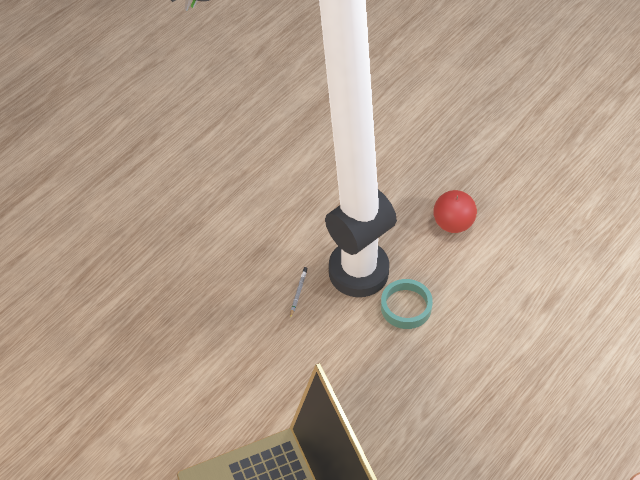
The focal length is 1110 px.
**Not the pixel distance, the real one: how far is the surface at (379, 173) from the surface at (378, 192) (meters)? Just the number.**
0.30

**Is the surface at (347, 45) farther from the camera than the surface at (43, 22), or is it the other way around?**
surface at (43, 22)

**Depth comparison between the surface at (379, 173) and the surface at (157, 454): which is farther?**
surface at (379, 173)

**distance camera the surface at (220, 457)
Give it in meters. Just the number.**
1.86

**How far does the camera sit from the surface at (378, 192) (meters)? Just the number.**
1.94

**Estimate how far from the lens the surface at (264, 382) is. Give it in meters. Just the number.**
1.95

